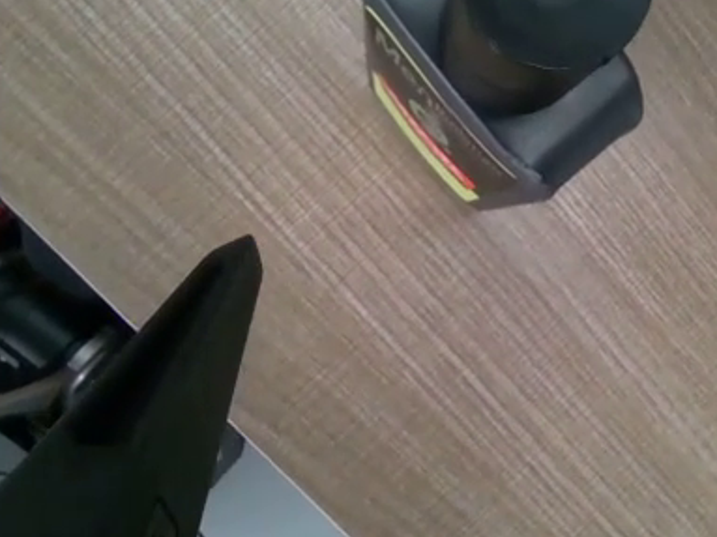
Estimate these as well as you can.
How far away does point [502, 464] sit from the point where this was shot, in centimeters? about 24.9 cm
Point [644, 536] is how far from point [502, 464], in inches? about 2.9 in
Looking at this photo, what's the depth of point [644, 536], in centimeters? about 25.2 cm
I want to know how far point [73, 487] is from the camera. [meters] about 0.078 m
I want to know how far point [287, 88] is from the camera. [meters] about 0.235 m
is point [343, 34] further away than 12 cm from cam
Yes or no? yes
